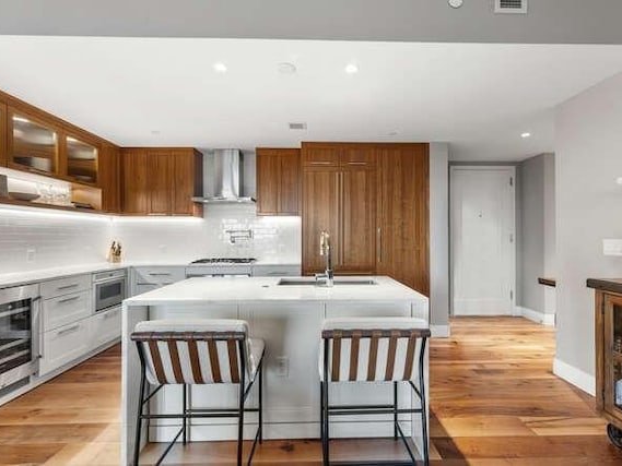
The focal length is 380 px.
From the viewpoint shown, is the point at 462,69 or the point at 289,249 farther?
the point at 289,249

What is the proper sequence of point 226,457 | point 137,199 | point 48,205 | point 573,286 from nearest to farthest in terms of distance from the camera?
1. point 226,457
2. point 573,286
3. point 48,205
4. point 137,199

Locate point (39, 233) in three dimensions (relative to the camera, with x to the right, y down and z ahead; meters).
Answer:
(-2.83, 0.00, 4.12)

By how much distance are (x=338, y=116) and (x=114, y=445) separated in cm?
314

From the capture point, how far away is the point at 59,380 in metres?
3.49

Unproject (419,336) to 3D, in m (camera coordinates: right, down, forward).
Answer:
(0.52, 0.50, 1.83)

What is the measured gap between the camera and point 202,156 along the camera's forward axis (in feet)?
18.0

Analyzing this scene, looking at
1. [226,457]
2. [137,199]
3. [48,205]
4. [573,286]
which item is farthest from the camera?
[137,199]

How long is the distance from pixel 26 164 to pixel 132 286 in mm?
1843

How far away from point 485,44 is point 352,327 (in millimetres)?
1860

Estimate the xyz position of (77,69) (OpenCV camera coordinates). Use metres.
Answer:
(-1.62, -1.14, 2.73)

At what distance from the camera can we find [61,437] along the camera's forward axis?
2.50 meters

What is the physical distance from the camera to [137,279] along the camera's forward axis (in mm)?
4800

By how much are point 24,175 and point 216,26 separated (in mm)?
2546

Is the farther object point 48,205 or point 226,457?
point 48,205

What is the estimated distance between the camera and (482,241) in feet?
19.3

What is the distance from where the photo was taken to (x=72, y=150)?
4277mm

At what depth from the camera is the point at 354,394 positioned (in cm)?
240

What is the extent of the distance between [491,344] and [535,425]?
1925 mm

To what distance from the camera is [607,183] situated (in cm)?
281

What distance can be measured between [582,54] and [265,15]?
79.2 inches

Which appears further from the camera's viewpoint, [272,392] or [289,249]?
[289,249]

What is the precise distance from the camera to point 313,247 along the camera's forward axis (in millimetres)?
4658
